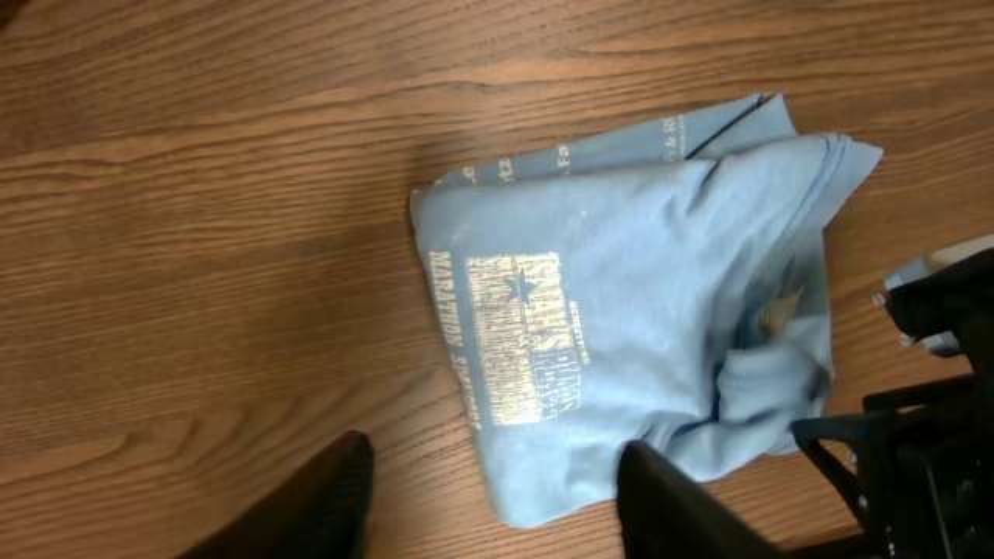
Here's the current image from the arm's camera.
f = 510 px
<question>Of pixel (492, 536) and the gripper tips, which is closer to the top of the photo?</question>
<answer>The gripper tips are closer to the top edge than pixel (492, 536).</answer>
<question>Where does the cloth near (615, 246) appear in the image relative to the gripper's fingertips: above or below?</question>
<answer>The cloth near (615, 246) appears above the gripper's fingertips in the image.</answer>
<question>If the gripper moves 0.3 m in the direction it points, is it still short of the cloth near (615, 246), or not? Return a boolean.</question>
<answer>false</answer>
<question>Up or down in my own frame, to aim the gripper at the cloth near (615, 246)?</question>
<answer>Go down.</answer>
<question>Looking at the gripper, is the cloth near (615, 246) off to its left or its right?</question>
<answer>It's right for the cloth near (615, 246).</answer>
